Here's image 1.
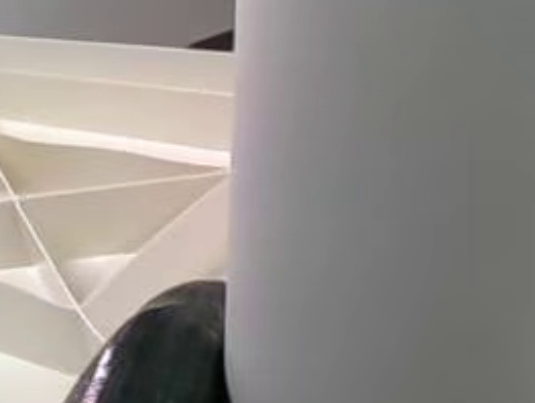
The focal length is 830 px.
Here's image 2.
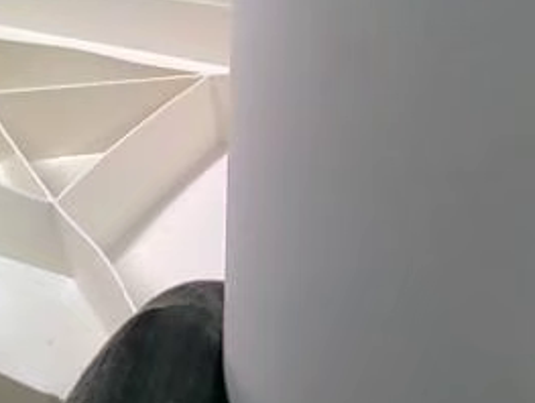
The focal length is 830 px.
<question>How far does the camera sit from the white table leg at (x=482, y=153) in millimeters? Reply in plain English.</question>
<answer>53 mm, roughly.</answer>
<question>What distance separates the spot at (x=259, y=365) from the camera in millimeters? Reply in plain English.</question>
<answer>The camera is 65 mm from the spot at (x=259, y=365).</answer>
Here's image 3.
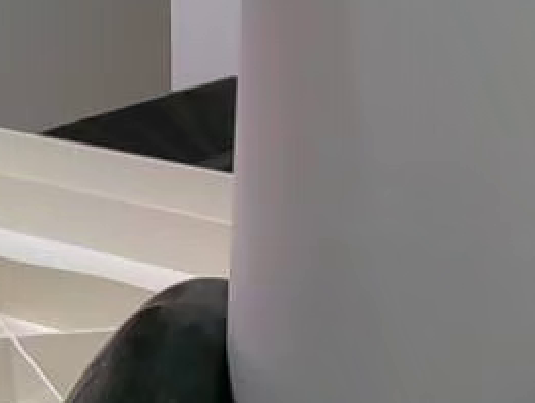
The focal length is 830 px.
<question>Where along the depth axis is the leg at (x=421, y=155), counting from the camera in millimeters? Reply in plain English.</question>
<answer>It's 60 mm away.</answer>
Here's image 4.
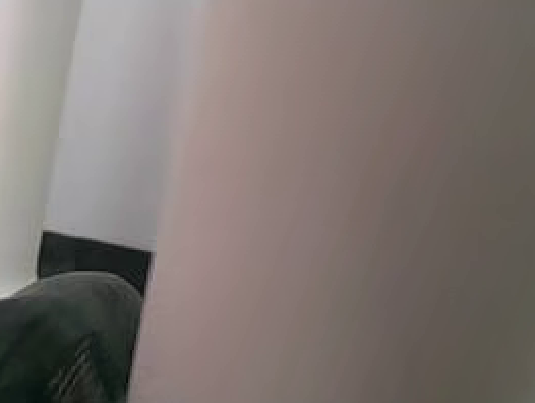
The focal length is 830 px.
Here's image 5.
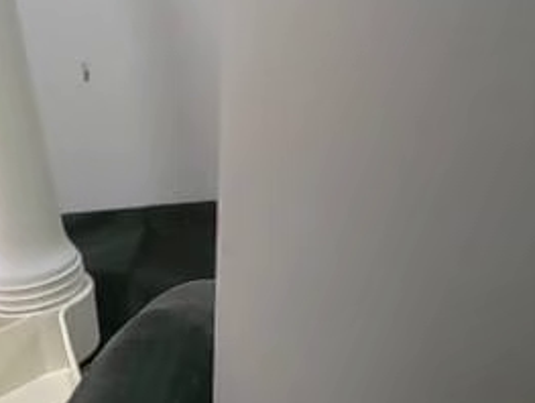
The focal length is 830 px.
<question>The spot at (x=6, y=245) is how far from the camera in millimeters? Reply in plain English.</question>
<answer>About 416 mm.</answer>
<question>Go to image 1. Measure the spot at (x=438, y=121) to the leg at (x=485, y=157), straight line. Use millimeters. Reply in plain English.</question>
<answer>About 4 mm apart.</answer>
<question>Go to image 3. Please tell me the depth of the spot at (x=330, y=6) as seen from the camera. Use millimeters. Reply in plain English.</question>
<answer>The camera is 61 mm from the spot at (x=330, y=6).</answer>
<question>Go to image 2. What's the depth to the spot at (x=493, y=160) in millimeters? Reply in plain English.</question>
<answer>It's 53 mm away.</answer>
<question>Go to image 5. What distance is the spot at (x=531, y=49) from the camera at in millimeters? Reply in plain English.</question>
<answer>It's about 52 mm away.</answer>
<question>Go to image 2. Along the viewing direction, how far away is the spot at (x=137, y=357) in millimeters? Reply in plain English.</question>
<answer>Looks like 69 mm.</answer>
